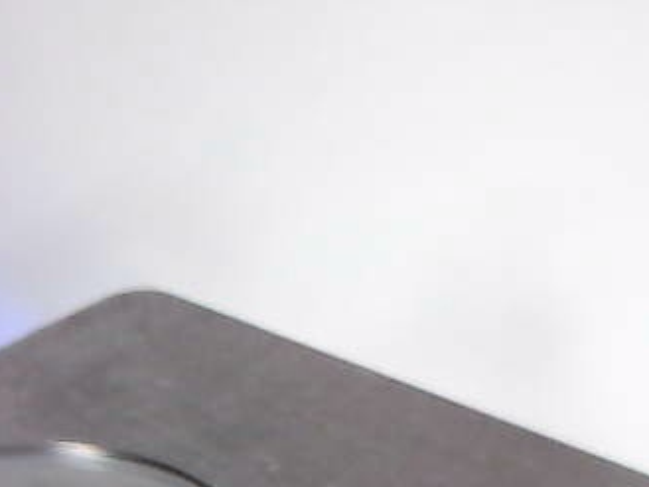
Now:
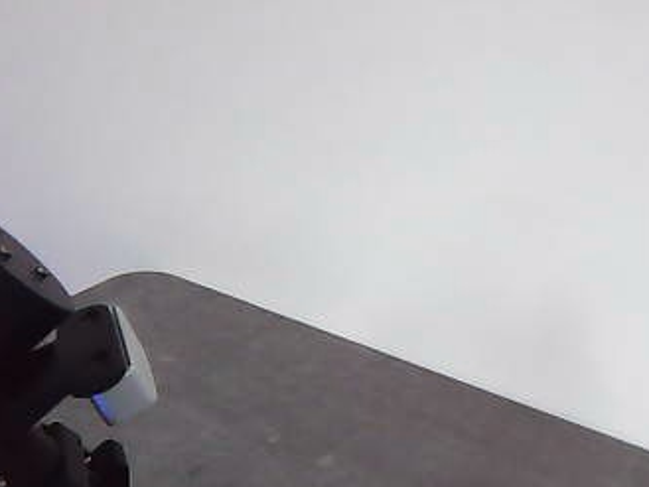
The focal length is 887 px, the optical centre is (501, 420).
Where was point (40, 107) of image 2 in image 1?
[35, 123]
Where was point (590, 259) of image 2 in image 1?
[602, 284]
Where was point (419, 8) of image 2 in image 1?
[426, 27]
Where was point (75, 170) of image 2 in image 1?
[71, 188]
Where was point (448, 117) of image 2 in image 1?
[456, 138]
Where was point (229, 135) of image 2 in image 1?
[229, 153]
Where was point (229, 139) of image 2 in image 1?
[229, 157]
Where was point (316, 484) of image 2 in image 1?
out of view
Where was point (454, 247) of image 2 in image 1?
[461, 270]
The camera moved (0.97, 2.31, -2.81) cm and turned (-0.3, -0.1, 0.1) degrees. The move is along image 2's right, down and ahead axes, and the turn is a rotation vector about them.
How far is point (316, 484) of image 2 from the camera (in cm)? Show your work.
Match in image 1: out of view, so can't triangulate
Depth ≈ 83.3 cm
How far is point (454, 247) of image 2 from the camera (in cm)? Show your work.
Match in image 1: (461, 270)
Lens distortion: small
With the camera's turn undone = (461, 270) rotated by (0.3, 0.1, -0.1) degrees = (462, 265)
Disparity in y = 265 - 247 = 18 px
Pixels from centre = 265 - 420 = -155 px
Depth = (focal length · move down - pixels from centre · move ahead) / disparity = (887 · 2.31 - (-155) · (-2.81)) / 18 = (2048.97 - 435.55) / 18 = 1613.42 / 18 = 89.6 cm
